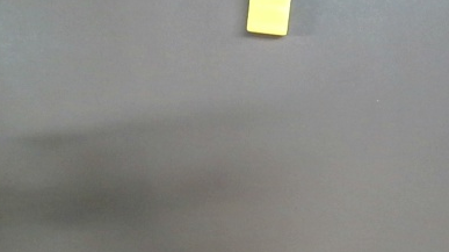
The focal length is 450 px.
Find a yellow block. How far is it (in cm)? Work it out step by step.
Location: (267, 8)
Edge pixels: (248, 11), (288, 15)
Span in pixels = sqrt((288 - 248)^2 + (15 - 11)^2) = 40 px
Physical span ≈ 4.9 cm
Depth = focal length * physical span / span in pixels = 450 * 4.9 / 40 = 55.1 cm
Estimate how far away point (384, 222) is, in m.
0.637
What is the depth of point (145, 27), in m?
0.592
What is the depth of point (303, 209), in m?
0.635
